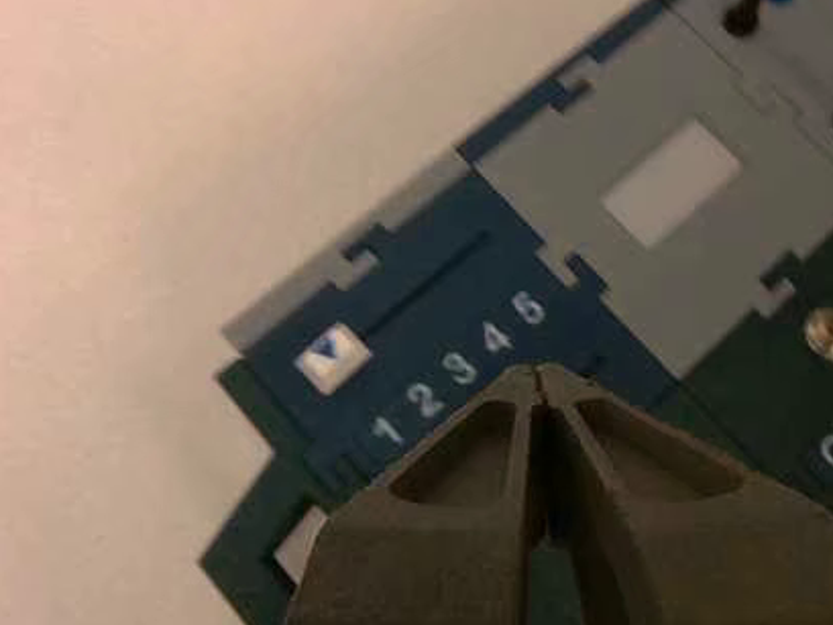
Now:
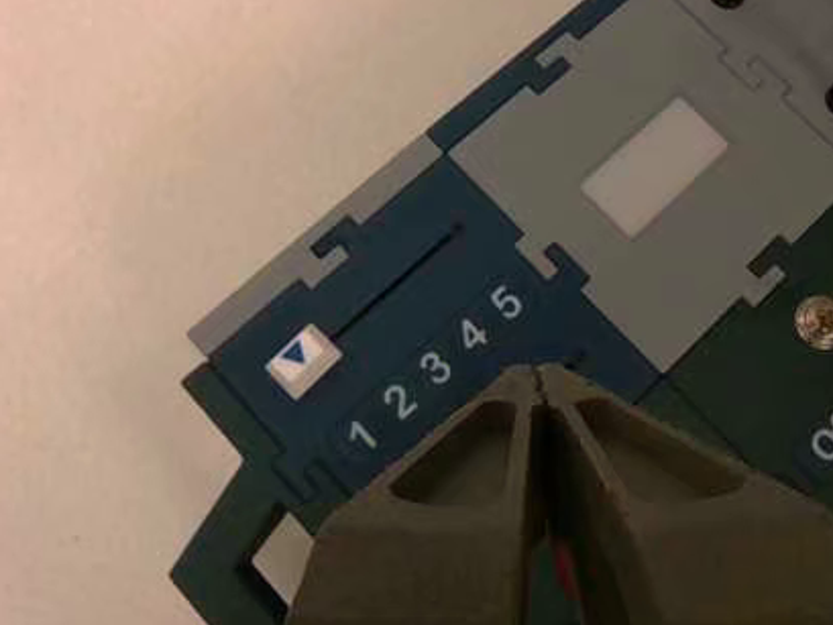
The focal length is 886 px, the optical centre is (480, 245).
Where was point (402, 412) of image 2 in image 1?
[426, 410]
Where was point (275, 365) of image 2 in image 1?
[307, 362]
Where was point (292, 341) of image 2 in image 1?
[323, 339]
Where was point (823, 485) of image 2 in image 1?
[830, 489]
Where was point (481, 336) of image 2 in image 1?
[504, 340]
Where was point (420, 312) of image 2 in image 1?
[446, 315]
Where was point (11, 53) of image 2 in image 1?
[51, 71]
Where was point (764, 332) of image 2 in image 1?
[776, 343]
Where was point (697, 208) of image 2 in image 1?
[711, 223]
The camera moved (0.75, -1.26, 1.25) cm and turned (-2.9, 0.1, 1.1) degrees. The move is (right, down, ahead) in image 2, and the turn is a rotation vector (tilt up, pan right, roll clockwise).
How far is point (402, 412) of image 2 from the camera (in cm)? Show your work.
Match in image 1: (426, 410)
Lens distortion: small
Corrected for the turn = (426, 410) rotated by (2.9, -0.1, -1.1) degrees = (428, 365)
Disparity in y = 365 − 412 = -47 px
Pixels from centre = 365 − 245 = 120 px
Depth = (focal length × move down − pixels from centre × move ahead) / disparity = (886 × (-1.26) − 120 × 1.25) / (-47) = (-1116.36 − 150) / (-47) = -1266.36 / (-47) = 26.9 cm
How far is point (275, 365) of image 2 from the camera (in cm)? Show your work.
Match in image 1: (307, 362)
Lens distortion: small
Corrected for the turn = (307, 362) rotated by (2.9, -0.1, -1.1) degrees = (308, 320)
Disparity in y = 320 − 365 = -45 px
Pixels from centre = 320 − 245 = 75 px
Depth = (focal length × move down − pixels from centre × move ahead) / disparity = (886 × (-1.26) − 75 × 1.25) / (-45) = (-1116.36 − 93.75) / (-45) = -1210.11 / (-45) = 26.9 cm
